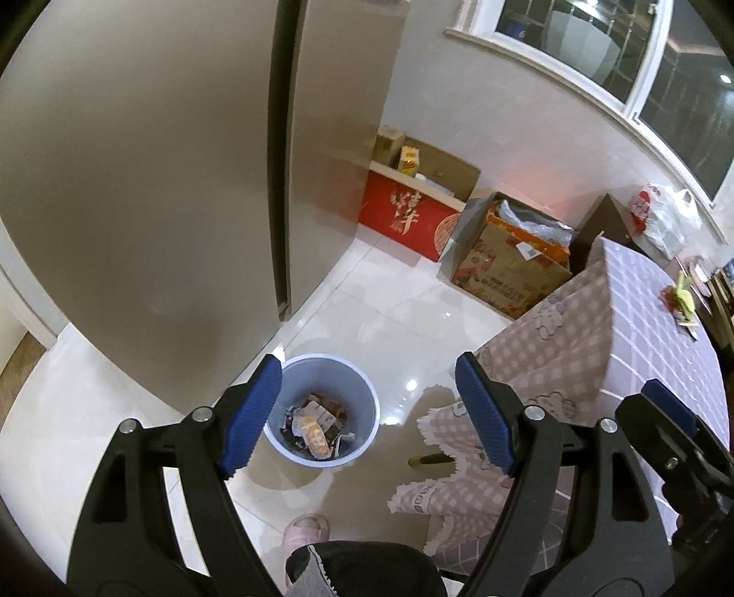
| the tiled floor @ <389, 312> camera range | 40 inches |
| the blue wastebasket @ <367, 403> camera range | 23 inches |
| the bronze refrigerator @ <160, 183> camera range | 10 inches |
| the spot at <358, 298> camera range | 40 inches |
| the spot at <261, 159> camera range | 16 inches |
| the spot at <459, 279> camera range | 44 inches |
| range to the spot at <385, 196> | 44 inches |
